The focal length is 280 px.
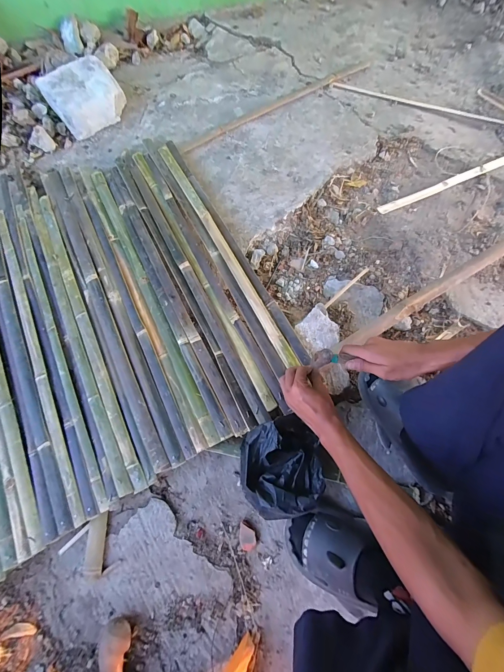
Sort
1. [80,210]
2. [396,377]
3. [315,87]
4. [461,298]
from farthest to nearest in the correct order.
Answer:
1. [315,87]
2. [80,210]
3. [461,298]
4. [396,377]

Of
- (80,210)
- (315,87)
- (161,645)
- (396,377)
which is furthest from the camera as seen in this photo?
(315,87)

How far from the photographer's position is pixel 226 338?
0.657 m

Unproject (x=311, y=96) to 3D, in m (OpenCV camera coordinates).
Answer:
(0.212, -0.855, 1.005)

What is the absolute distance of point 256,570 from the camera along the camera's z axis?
0.577 metres

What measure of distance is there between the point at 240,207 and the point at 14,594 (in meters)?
1.064

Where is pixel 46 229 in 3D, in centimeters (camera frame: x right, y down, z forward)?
(-59.5, -30.9, 81.4)

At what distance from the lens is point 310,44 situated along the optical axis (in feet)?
3.576

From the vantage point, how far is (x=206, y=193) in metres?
0.864

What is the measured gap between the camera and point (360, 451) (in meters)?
0.453

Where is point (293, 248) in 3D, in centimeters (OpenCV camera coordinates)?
(12.0, -25.4, 81.4)

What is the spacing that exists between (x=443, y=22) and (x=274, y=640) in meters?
2.023

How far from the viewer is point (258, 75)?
106.1 cm

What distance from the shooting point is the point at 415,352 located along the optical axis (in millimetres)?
481

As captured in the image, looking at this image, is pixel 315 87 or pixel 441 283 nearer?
pixel 441 283

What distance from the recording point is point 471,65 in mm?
1059

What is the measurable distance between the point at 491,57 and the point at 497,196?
627 mm

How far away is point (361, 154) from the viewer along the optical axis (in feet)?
3.003

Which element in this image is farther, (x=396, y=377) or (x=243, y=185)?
(x=243, y=185)

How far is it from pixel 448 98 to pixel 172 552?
164.5 centimetres

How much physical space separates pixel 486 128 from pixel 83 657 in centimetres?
180.1

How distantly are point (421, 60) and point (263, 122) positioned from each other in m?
0.690

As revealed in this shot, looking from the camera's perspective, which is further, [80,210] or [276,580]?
[80,210]
